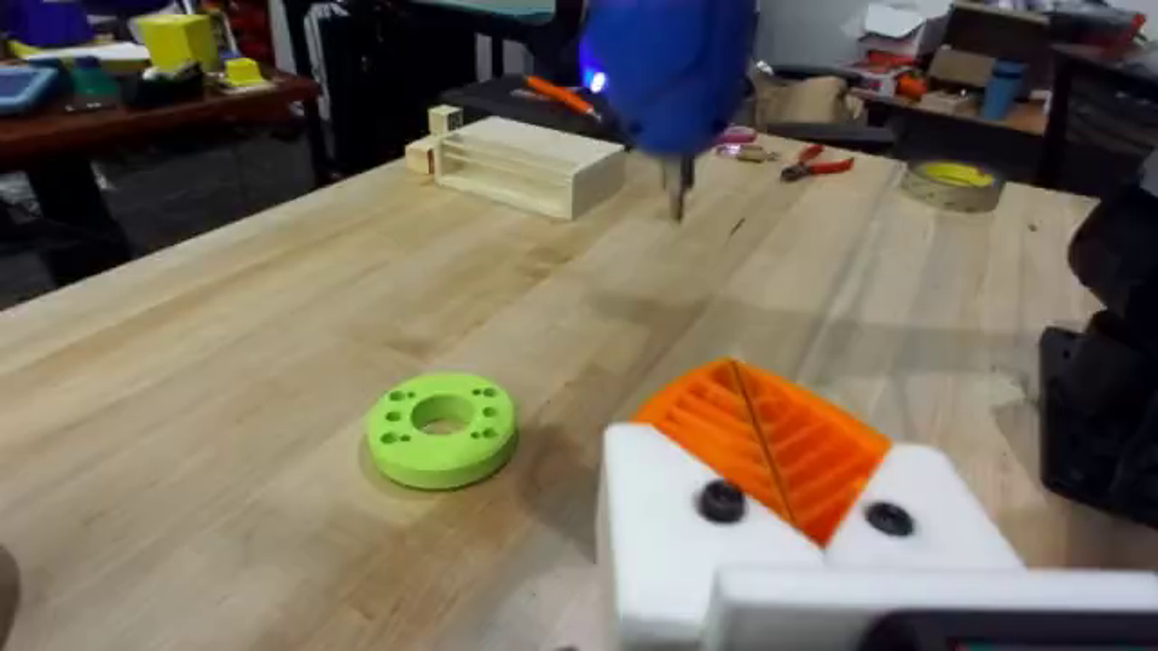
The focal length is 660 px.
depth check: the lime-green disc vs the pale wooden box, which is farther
Looks like the pale wooden box.
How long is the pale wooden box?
Roughly 0.213 metres.
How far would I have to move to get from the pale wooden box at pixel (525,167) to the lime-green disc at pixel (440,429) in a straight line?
approx 0.374 metres
